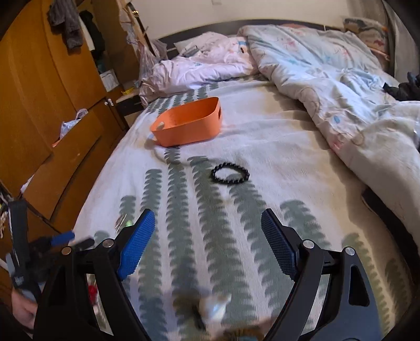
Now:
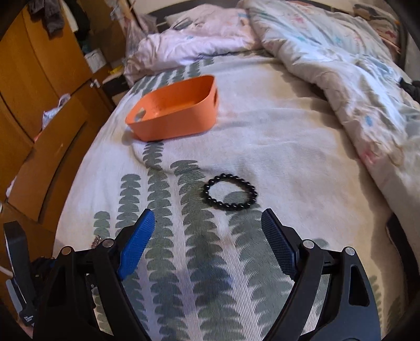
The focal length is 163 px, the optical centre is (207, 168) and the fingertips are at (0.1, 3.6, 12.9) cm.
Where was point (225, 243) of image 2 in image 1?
[227, 203]
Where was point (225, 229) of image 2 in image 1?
[227, 195]
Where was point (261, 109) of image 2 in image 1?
[254, 121]
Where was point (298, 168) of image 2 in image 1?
[279, 157]
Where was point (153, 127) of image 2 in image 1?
[172, 134]
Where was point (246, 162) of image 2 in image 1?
[241, 154]
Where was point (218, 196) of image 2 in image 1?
[221, 176]
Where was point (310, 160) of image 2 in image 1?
[288, 151]
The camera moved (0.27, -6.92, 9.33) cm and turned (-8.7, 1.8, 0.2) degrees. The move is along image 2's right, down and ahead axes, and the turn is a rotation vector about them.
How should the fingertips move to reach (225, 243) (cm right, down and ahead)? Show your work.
Same point in image 1: (227, 203)
Lens distortion: too large to triangulate
Depth ≈ 17.1 cm
Right of the camera ≈ 2.1 cm
Down from the camera ≈ 8.6 cm
From the fingertips = (right, down, depth) - fingertips = (2.1, 8.6, 17.1) - (0.1, 3.6, 12.9) = (2.0, 5.0, 4.2) cm
Between the fingers? no
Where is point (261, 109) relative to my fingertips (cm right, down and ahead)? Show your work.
Same point in image 1: (254, 121)
Lens distortion: too large to triangulate
Depth ≈ 29.7 cm
Right of the camera ≈ 10.7 cm
Down from the camera ≈ -11.7 cm
From the fingertips = (right, down, depth) - fingertips = (10.7, -11.7, 29.7) - (0.1, 3.6, 12.9) = (10.6, -15.3, 16.8) cm
Between the fingers? no
